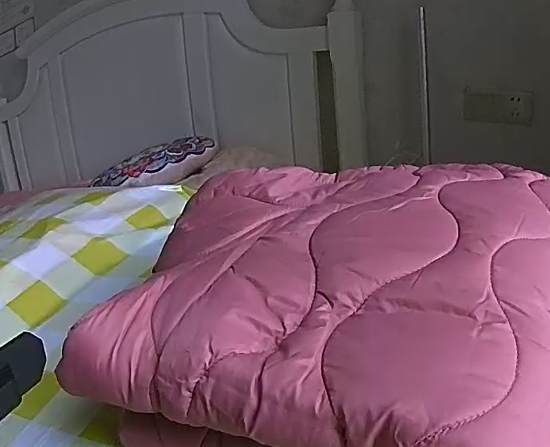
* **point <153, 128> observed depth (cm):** 156.4
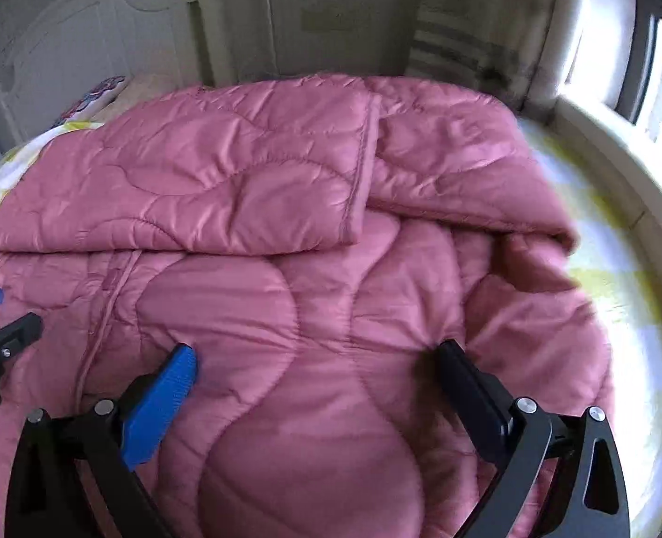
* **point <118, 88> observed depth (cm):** 63.9
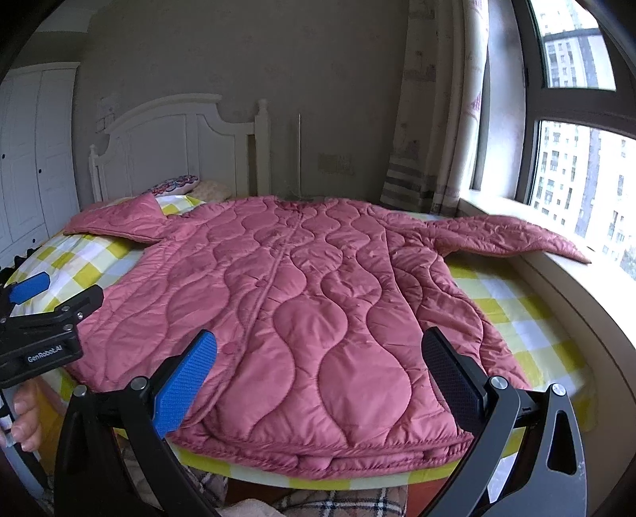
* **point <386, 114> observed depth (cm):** 112.5
